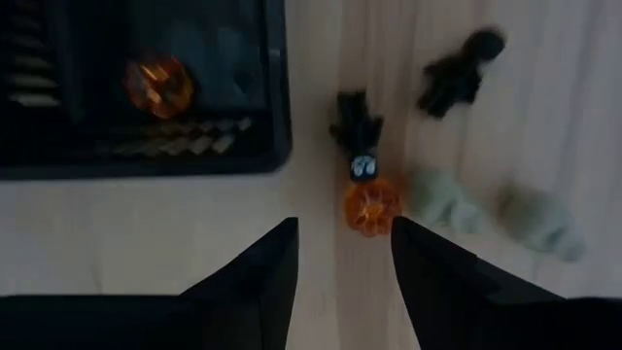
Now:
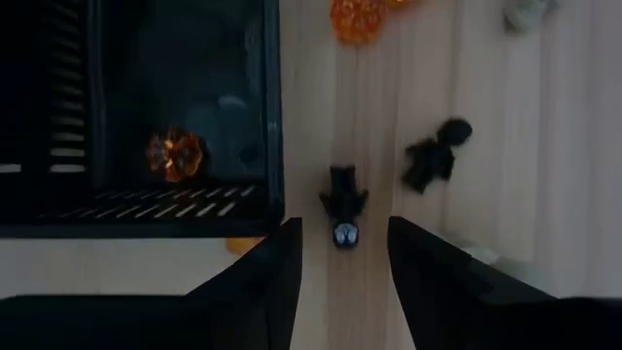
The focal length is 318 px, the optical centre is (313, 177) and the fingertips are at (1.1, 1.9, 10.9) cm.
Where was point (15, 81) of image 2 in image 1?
out of view
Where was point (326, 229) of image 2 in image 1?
[338, 165]
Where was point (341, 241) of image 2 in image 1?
[359, 174]
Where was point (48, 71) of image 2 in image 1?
out of view
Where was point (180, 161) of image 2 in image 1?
[168, 94]
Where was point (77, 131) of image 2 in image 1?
[40, 56]
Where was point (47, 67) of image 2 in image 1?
out of view
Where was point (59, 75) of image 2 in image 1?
out of view
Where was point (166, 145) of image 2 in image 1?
[149, 76]
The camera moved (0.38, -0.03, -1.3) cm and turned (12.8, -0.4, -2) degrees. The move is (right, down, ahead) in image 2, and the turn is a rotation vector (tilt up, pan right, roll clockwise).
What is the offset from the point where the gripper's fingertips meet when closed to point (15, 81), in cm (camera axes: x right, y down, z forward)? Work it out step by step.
In image 1: out of view, so can't triangulate
Estimated depth ~ 11.7 cm
Right of the camera ~ -11.1 cm
Down from the camera ~ -3.6 cm
Offset = (right, down, depth) - fingertips = (-11.1, -3.6, 11.7) - (1.1, 1.9, 10.9) = (-12.2, -5.5, 0.8) cm
Is that point where the fingertips would close? no
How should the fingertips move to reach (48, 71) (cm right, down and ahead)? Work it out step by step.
In image 1: out of view, so can't triangulate
Estimated depth ~ 12.8 cm
Right of the camera = (x - centre x) * depth / focal length = (48 - 313) * 12.8 / 318 = -10.7 cm
Down from the camera = (y - centre y) * depth / focal length = (71 - 177) * 12.8 / 318 = -4.3 cm
Offset = (right, down, depth) - fingertips = (-10.7, -4.3, 12.8) - (1.1, 1.9, 10.9) = (-11.8, -6.2, 1.9) cm
Is that point where the fingertips would close? no
